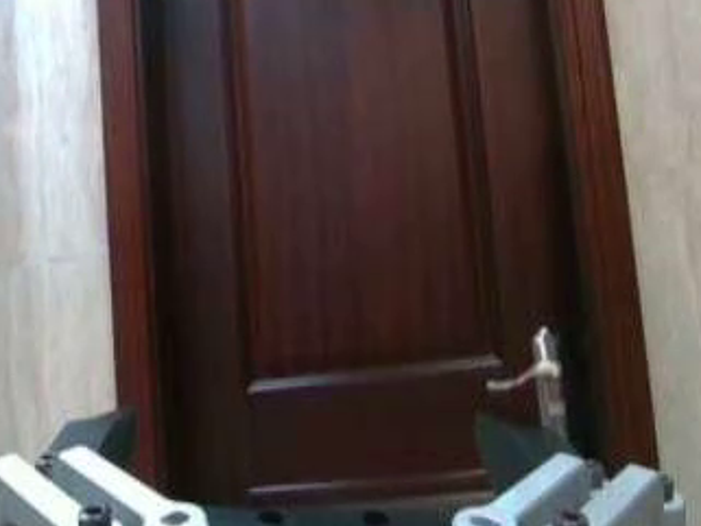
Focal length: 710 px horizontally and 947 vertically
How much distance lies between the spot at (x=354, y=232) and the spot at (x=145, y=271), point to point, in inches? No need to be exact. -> Best guess: 14in.
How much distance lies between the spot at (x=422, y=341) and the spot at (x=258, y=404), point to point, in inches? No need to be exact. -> Best guess: 11in.
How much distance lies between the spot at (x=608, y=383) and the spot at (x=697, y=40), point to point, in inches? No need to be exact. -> Best guess: 16in.
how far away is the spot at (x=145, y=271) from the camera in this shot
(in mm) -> 1149mm, roughly.
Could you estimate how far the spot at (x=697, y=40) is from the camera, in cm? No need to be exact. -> The depth is 110cm.
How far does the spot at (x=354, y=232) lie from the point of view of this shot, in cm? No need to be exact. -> Its depth is about 122cm.
